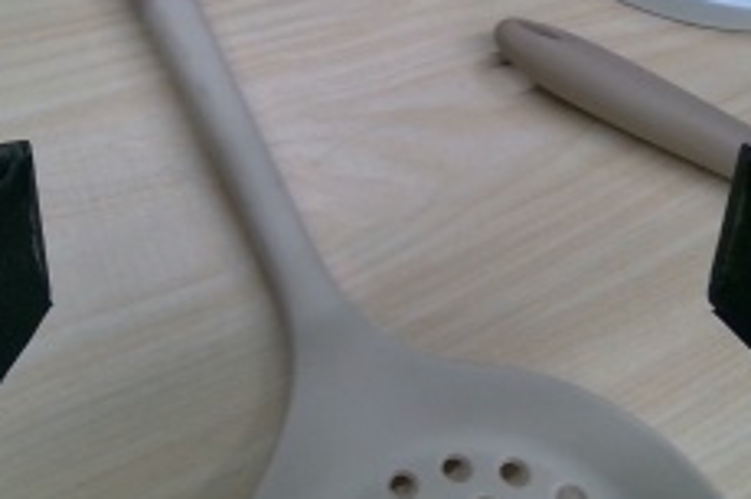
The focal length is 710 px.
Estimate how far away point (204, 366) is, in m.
0.173
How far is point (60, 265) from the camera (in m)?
0.178
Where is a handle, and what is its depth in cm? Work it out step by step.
Pixel: (573, 66)
Opposite edges: (616, 125), (643, 70)
Size in pixels = √((643 - 616)² + (125 - 70)²) = 61 px
True size ≈ 1.9 cm
Depth = focal length × true size / size in pixels = 710 × 1.9 / 61 = 22.1 cm
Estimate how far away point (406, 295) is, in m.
0.189
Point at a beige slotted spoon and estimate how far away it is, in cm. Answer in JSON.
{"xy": [452, 461], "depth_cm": 16.7}
